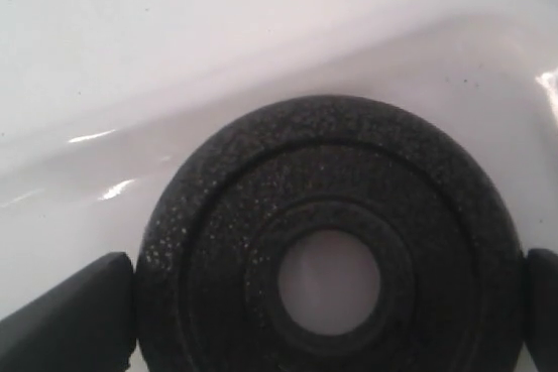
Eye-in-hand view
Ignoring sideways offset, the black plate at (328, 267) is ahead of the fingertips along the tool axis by 1.0 centimeters.
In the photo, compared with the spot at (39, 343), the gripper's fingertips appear higher.
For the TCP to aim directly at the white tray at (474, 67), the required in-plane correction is 4.1 centimeters right and 4.6 centimeters up.
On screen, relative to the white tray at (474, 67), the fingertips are lower.
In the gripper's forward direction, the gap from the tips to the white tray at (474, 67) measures 3.9 centimeters.
